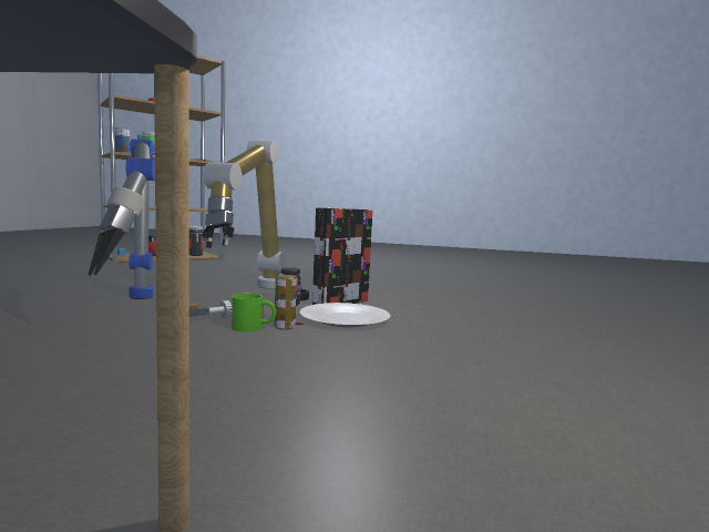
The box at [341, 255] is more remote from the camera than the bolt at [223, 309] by 0.7 ft.
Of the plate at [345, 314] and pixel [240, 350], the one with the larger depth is the plate at [345, 314].
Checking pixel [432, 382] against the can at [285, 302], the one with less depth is pixel [432, 382].
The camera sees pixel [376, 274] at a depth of 7.0 ft.
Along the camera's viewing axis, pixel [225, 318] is 4.0 ft out.
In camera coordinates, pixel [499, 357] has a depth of 3.3 ft.
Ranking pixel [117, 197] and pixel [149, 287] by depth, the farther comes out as pixel [149, 287].
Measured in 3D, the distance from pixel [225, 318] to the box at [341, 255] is 1.3 ft.
